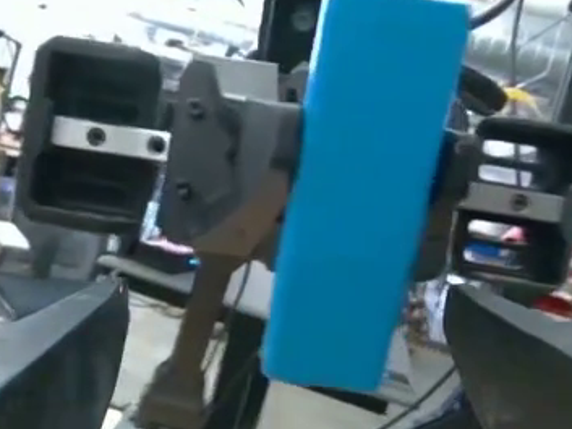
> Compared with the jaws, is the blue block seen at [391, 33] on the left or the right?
right
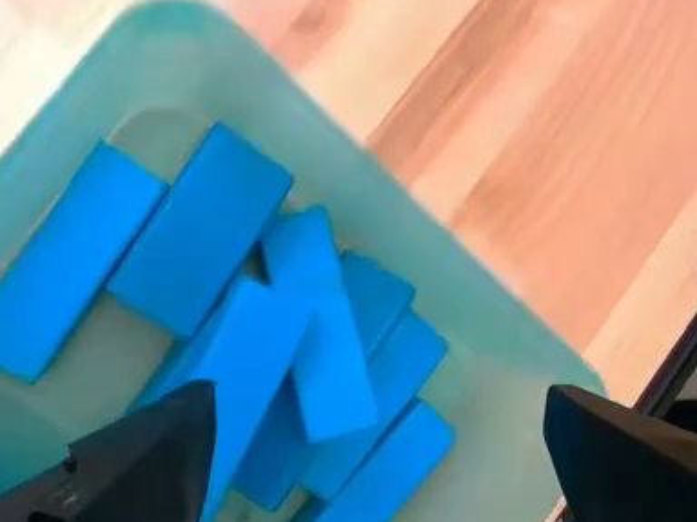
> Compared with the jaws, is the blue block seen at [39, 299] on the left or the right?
left
